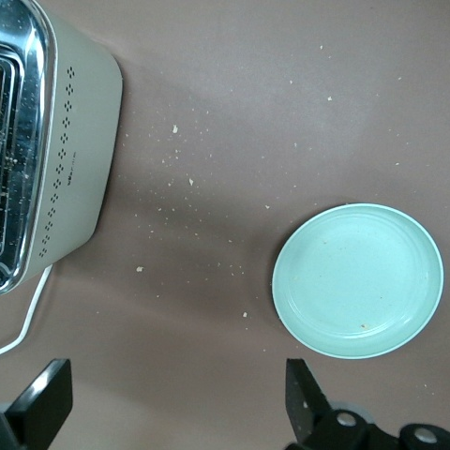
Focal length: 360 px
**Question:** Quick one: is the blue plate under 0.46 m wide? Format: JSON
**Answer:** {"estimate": true}

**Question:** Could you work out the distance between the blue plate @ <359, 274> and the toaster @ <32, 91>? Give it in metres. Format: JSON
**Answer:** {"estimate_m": 0.400}

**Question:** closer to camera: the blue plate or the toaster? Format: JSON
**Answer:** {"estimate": "toaster"}

